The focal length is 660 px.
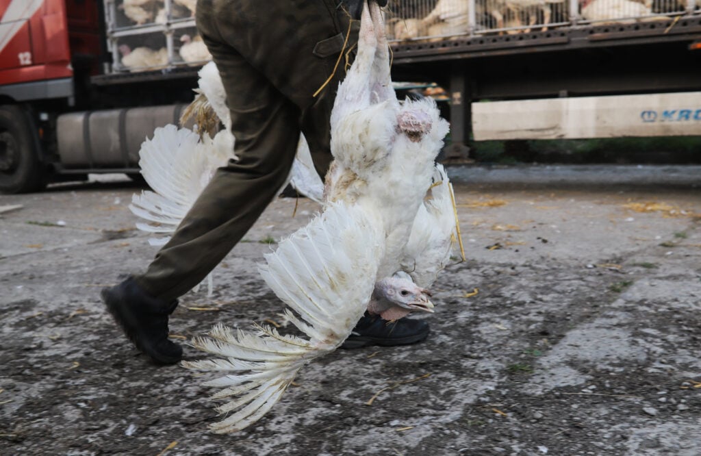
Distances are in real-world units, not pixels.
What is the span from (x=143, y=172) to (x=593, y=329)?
6.64 ft

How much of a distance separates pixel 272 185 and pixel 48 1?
701 centimetres

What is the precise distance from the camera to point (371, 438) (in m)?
1.81

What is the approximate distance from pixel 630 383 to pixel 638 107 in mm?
4238

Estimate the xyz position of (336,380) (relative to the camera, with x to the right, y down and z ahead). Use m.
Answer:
(-0.05, 0.51, 2.21)

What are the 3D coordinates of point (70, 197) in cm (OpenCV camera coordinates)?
(-339, -37, 796)

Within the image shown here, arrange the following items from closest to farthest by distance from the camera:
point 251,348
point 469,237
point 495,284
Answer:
point 251,348 → point 495,284 → point 469,237

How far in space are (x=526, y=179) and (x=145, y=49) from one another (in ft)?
15.7

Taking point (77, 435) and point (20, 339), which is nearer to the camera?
point (77, 435)

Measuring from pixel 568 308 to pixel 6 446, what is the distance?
6.95 ft

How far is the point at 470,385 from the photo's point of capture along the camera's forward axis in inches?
82.5

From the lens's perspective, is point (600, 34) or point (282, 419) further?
point (600, 34)

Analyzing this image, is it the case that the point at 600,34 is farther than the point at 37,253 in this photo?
Yes

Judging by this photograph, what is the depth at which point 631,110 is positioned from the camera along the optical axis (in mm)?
5680

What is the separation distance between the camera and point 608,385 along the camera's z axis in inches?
80.3

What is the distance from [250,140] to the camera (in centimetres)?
239

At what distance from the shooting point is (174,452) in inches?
70.6

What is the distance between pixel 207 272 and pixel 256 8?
920 mm

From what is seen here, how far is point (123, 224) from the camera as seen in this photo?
18.4ft

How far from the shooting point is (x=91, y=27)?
8391mm

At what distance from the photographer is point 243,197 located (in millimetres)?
2363

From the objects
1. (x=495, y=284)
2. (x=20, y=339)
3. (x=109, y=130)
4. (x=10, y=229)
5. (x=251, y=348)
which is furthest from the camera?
(x=109, y=130)

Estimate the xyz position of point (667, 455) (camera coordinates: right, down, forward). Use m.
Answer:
(0.79, 0.57, 1.64)
